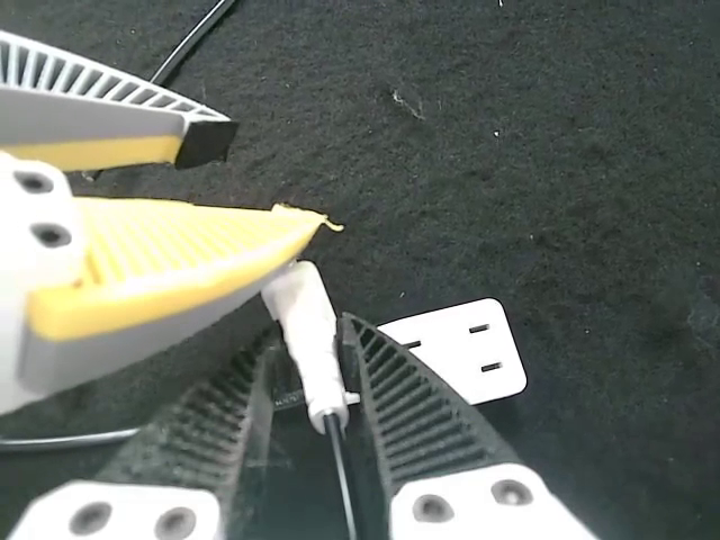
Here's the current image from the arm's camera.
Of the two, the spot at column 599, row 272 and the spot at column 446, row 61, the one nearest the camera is the spot at column 599, row 272.
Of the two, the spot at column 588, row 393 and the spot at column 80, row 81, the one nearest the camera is the spot at column 80, row 81.
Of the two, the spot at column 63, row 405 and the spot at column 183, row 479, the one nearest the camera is the spot at column 183, row 479.
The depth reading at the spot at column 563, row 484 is 15.6 centimeters.
